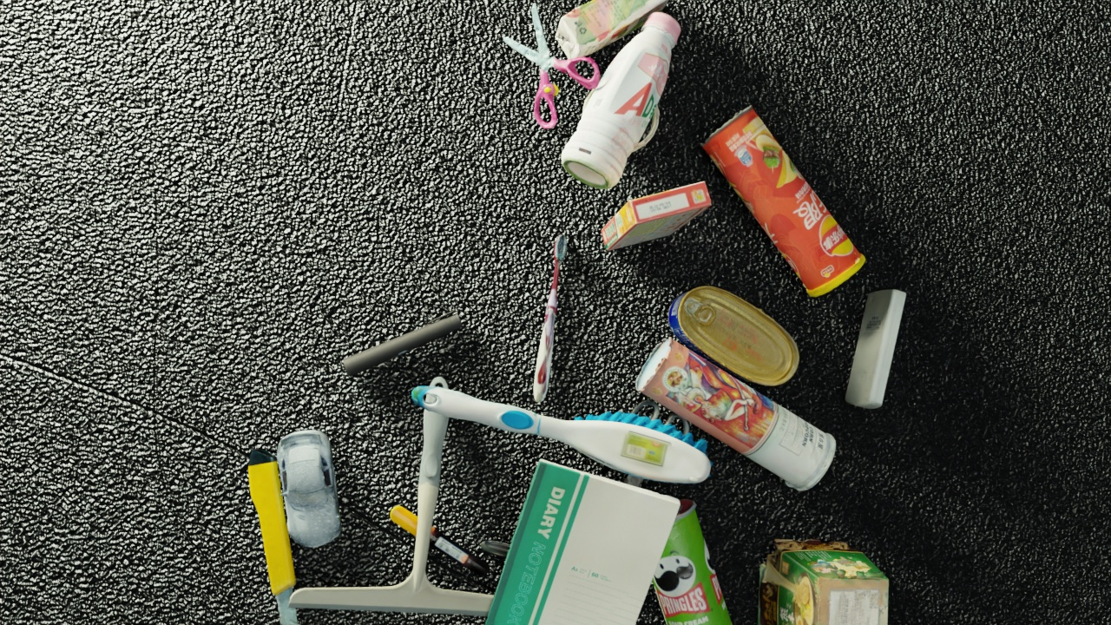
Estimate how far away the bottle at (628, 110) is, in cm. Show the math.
Edge pixels: (678, 23), (573, 177)
Physical size across the line of sight: about 20.0 cm
Size in pixels = sqrt((678 - 573)^2 + (177 - 23)^2) = 186 px
Focal length: about 800 px
Distance from the camera = focal length * physical size / size in pixels = 800 * 20.0 / 186 = 86.0 cm
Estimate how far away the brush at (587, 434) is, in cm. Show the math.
Edge pixels: (412, 389), (710, 463)
Physical size across the line of sight: about 31.9 cm
Size in pixels = sqrt((710 - 412)^2 + (463 - 389)^2) = 307 px
Distance from the camera = focal length * physical size / size in pixels = 800 * 31.9 / 307 = 83.1 cm
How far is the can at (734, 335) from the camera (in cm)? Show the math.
Edge pixels: (675, 298), (796, 371)
Physical size across the line of sight: about 15.6 cm
Size in pixels = sqrt((796 - 675)^2 + (371 - 298)^2) = 141 px
Distance from the camera = focal length * physical size / size in pixels = 800 * 15.6 / 141 = 88.5 cm
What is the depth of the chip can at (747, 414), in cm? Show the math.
Edge pixels: (647, 360), (827, 470)
Physical size across the line of sight: about 23.0 cm
Size in pixels = sqrt((827 - 647)^2 + (470 - 360)^2) = 211 px
Distance from the camera = focal length * physical size / size in pixels = 800 * 23.0 / 211 = 87.2 cm
